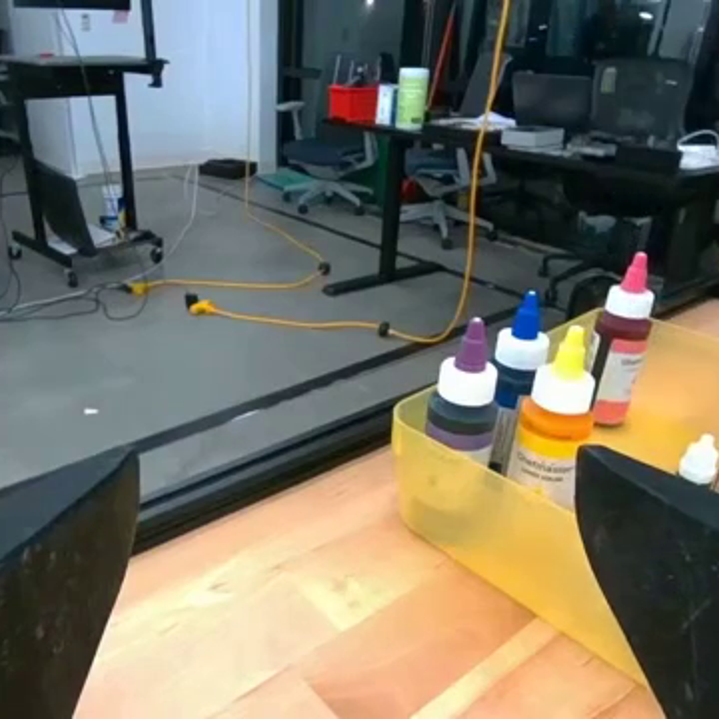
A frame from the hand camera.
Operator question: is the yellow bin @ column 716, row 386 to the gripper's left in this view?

No

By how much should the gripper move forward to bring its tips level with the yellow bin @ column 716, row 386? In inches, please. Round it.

The yellow bin @ column 716, row 386: 12 in.

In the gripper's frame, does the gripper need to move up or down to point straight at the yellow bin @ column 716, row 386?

Shift down.

